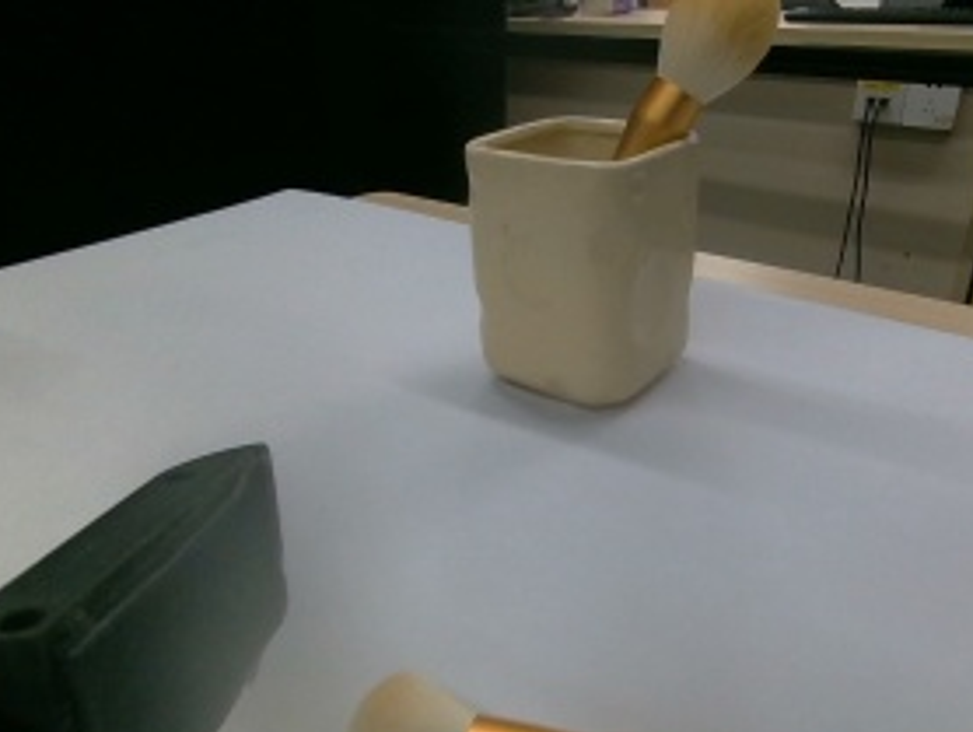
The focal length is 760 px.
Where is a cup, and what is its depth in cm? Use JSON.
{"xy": [582, 218], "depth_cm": 29.0}
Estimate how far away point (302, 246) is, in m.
0.541
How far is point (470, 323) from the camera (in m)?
0.422
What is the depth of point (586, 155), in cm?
36.1
